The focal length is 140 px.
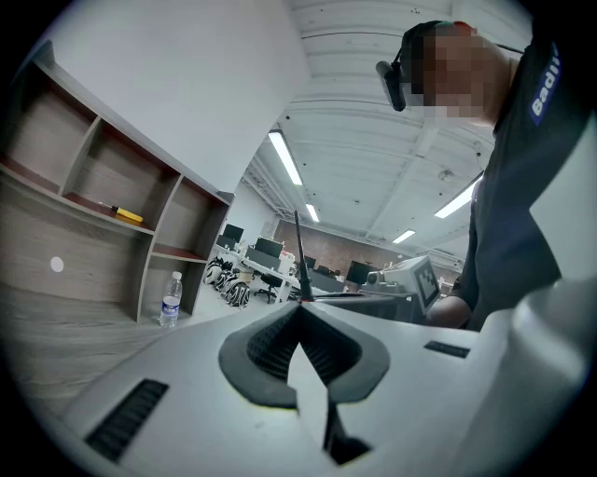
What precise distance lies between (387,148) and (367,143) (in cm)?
29.5

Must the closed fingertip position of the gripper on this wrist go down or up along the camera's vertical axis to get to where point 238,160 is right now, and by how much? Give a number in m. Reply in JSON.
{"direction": "up", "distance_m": 0.466}

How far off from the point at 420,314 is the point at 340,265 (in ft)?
14.111

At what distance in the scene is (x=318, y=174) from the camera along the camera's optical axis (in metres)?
2.766

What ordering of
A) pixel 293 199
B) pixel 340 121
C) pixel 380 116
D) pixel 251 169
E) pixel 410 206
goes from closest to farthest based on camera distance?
pixel 380 116 → pixel 340 121 → pixel 410 206 → pixel 251 169 → pixel 293 199

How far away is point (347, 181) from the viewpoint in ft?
8.626

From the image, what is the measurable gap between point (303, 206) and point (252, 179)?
1.683 metres

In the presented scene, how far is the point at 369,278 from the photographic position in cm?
21.0

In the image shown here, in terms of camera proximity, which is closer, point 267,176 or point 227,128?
point 227,128

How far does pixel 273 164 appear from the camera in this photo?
2888mm

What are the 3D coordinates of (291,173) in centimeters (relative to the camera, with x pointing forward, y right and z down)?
(231.9, -11.9, -109.0)

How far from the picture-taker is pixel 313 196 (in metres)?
3.743

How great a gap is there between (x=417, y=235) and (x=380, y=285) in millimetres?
4676

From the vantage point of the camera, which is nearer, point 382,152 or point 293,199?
point 382,152

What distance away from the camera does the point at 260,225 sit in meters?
4.452

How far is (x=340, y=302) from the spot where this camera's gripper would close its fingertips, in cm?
4.0

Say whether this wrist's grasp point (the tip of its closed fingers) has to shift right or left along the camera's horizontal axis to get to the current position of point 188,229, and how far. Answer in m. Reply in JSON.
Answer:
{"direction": "left", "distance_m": 0.499}

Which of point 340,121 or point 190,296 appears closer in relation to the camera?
point 190,296

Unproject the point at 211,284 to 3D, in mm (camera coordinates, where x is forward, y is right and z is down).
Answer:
(2372, -1668, 928)

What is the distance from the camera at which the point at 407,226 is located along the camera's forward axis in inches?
129.16

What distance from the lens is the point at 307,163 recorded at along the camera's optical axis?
8.359ft

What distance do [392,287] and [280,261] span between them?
100.25 inches

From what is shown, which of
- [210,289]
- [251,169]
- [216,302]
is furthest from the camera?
[251,169]

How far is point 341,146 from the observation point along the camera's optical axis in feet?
5.895

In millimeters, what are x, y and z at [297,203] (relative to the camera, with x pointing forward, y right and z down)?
(4243, -40, -1010)

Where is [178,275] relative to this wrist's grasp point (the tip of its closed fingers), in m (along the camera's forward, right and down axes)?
(0.281, -0.421, 0.081)

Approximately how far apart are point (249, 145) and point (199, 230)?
543 millimetres
